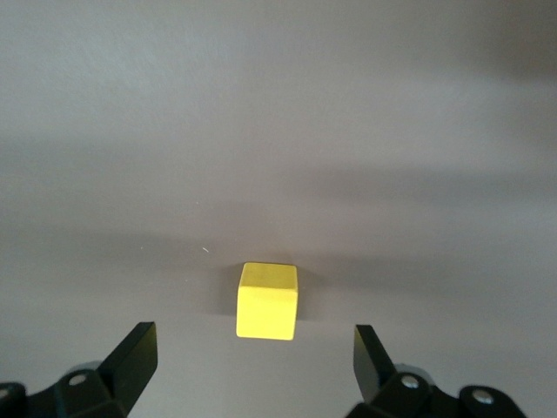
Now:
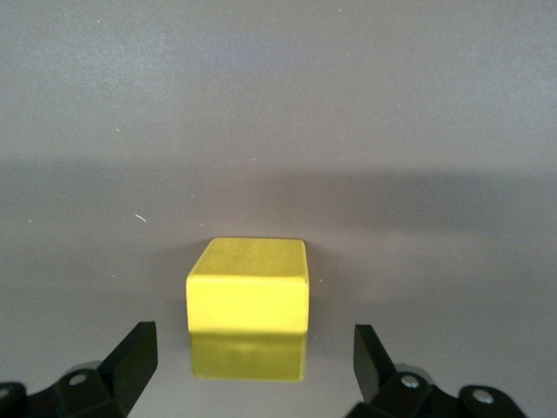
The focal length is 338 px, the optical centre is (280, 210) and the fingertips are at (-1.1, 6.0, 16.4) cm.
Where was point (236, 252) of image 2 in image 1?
[260, 272]
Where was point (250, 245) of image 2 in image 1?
[267, 268]
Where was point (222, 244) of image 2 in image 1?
[251, 267]
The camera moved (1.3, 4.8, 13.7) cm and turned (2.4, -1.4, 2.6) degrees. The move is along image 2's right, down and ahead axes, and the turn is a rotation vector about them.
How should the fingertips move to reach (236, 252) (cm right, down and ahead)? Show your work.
Match in image 1: (260, 272)
Lens distortion: small
Corrected for the turn = (260, 272) rotated by (-2.4, 1.4, -2.6) degrees = (271, 287)
Parallax in x = 271 − 236 = 35 px
Pixels from centre = 271 − 280 = -9 px
Depth = (focal length × move right − pixels from centre × move ahead) / parallax = (338 × 1.3 − (-9) × 13.7) / 35 = (439.4 − (-123.3)) / 35 = 562.7 / 35 = 16.1 cm
Right of the camera = (x − centre x) × depth / focal length = (236 − 280) × 16.1 / 338 = -2.1 cm
Down from the camera = (y − centre y) × depth / focal length = (252 − 210) × 16.1 / 338 = 2.0 cm
Offset = (right, down, depth) − fingertips = (-2.1, 2.0, 16.1) − (-1.1, 6.0, 16.4) = (-1.0, -4.0, -0.3) cm
Between the fingers? no
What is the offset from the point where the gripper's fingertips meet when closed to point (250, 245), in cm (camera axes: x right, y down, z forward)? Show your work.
Match in image 1: (267, 268)
Lens distortion: small
Corrected for the turn = (267, 268) rotated by (-2.4, 1.4, -2.6) degrees = (278, 283)
Parallax in y = 283 − 245 = 38 px
Pixels from centre = 283 − 210 = 73 px
Depth = (focal length × move down − pixels from centre × move ahead) / parallax = (338 × 4.8 − 73 × 13.7) / 38 = (1622.4 − 1000.1) / 38 = 622.3 / 38 = 16.4 cm
Right of the camera = (x − centre x) × depth / focal length = (250 − 280) × 16.4 / 338 = -1.5 cm
Down from the camera = (y − centre y) × depth / focal length = (245 − 210) × 16.4 / 338 = 1.7 cm
Offset = (right, down, depth) − fingertips = (-1.5, 1.7, 16.4) − (-1.1, 6.0, 16.4) = (-0.4, -4.3, 0.0) cm
Between the fingers? no
